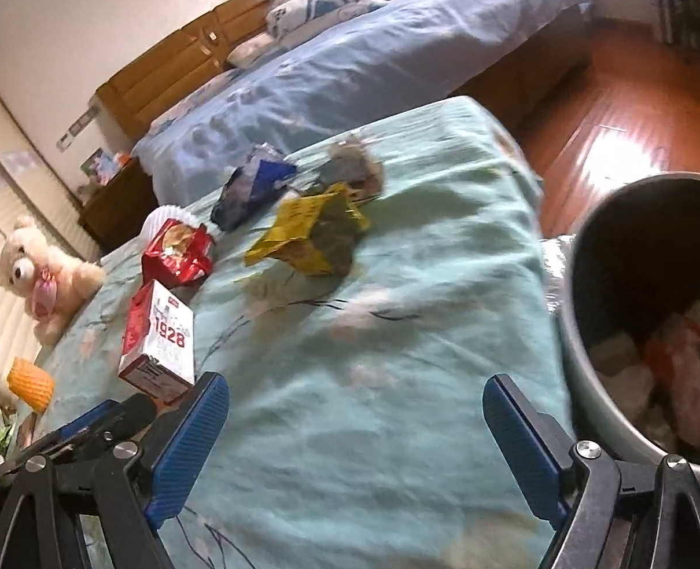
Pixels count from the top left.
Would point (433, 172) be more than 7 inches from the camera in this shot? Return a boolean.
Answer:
true
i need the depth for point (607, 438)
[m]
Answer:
around 0.115 meters
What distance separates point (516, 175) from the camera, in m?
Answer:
around 0.235 meters
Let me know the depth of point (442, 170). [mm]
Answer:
around 247 millimeters
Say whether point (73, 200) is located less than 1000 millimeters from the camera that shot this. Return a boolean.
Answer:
false
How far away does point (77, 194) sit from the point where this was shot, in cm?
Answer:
around 186.1 centimeters
